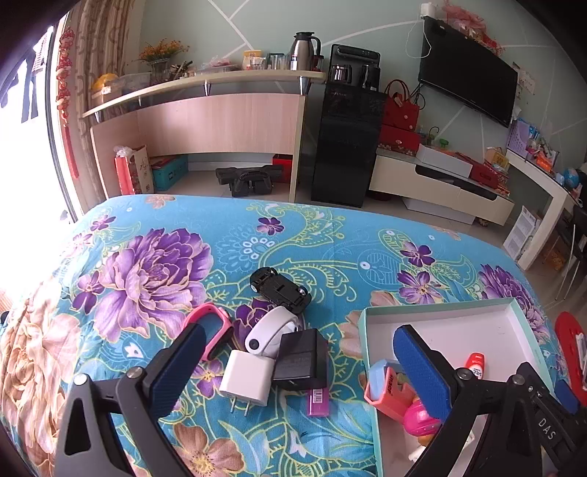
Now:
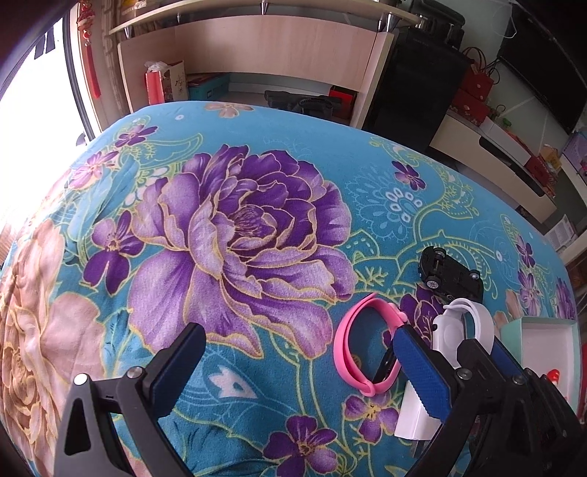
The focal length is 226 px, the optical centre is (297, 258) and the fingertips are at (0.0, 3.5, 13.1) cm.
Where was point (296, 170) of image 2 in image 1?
[188, 240]
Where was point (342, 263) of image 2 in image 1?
[200, 289]
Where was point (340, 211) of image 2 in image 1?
[207, 260]
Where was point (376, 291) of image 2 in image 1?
[218, 303]
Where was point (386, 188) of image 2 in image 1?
[245, 239]
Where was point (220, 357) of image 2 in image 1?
[131, 338]
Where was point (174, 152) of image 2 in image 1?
[124, 235]
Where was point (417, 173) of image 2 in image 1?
[280, 221]
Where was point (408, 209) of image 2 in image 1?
[259, 250]
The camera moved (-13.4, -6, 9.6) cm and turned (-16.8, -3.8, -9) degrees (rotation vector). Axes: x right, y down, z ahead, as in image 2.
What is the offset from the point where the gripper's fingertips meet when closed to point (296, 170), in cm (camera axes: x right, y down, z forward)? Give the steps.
Same point in image 1: (188, 240)
Lens distortion: too large to triangulate
Depth by eye ≈ 20.7 cm
Right of the camera ≈ -0.1 cm
Down from the camera ≈ -8.5 cm
Offset = (right, down, depth) - fingertips = (-0.1, -8.5, 20.7) - (0.0, 3.5, 13.1) = (-0.1, -12.0, 7.6) cm
Between the fingers? no
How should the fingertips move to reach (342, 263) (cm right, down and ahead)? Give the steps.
Same point in image 1: (200, 289)
Lens distortion: too large to triangulate
Depth by eye ≈ 16.5 cm
Right of the camera = (x - centre x) * depth / focal length = (342 - 297) * 16.5 / 226 = 3.3 cm
Down from the camera = (y - centre y) * depth / focal length = (263 - 258) * 16.5 / 226 = 0.4 cm
Offset = (right, down, depth) - fingertips = (3.3, 0.4, 16.5) - (0.0, 3.5, 13.1) = (3.3, -3.1, 3.4) cm
Between the fingers? no
